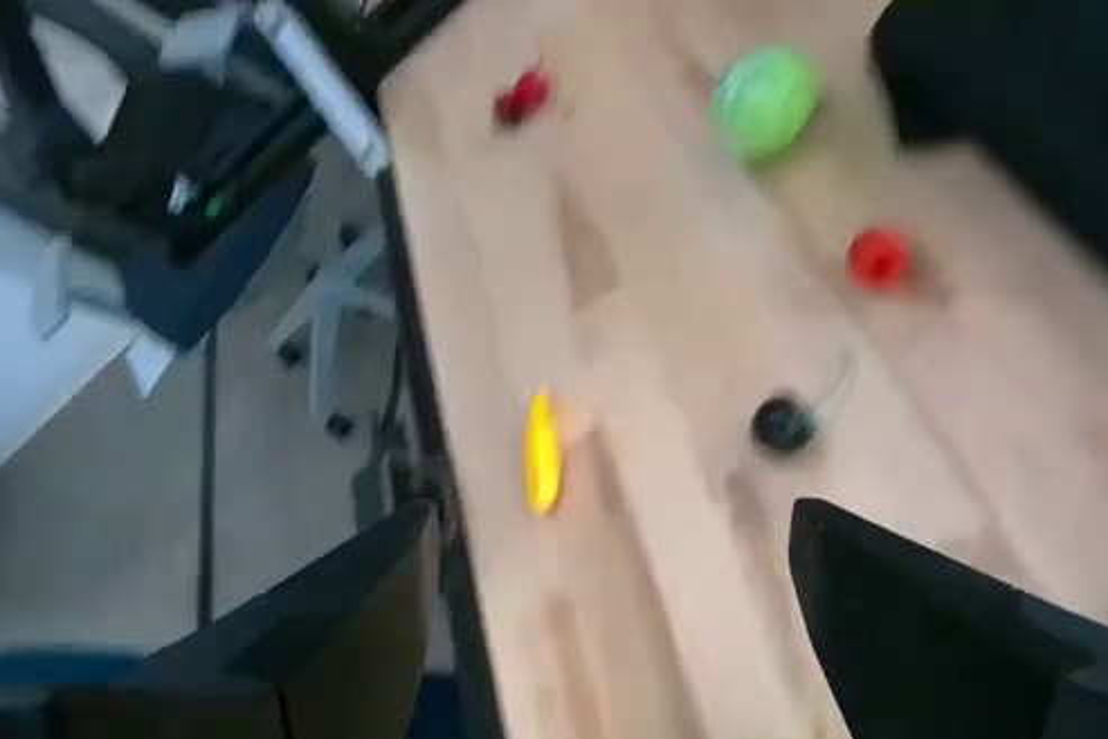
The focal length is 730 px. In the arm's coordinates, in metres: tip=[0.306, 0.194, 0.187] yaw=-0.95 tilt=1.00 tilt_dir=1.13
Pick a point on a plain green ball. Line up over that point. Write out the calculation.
Plain green ball: pixel (767, 90)
Going straight down, the gripper lands at: (933, 666)
Offset right in the image: about -0.008 m
Offset up in the image: about 0.247 m
Image right, in the arm's axes = (cos(yaw), sin(yaw)) = (cos(-0.95), sin(-0.95)) = (0.582, -0.813)
Image up, in the arm's axes = (-sin(yaw), cos(yaw)) = (0.813, 0.582)
Move = offset right * image right + offset up * image up = -0.008 * (0.582, -0.813) + 0.247 * (0.813, 0.582) = (0.196, 0.150) m
Target = tip + move = (0.306, 0.194) + (0.196, 0.150) = (0.502, 0.344) m
Length of the move = sqrt(0.196^2 + 0.150^2) = 0.247 m
Lined up before moving (within 0.02 m)? 0.247 >= 0.02, so no
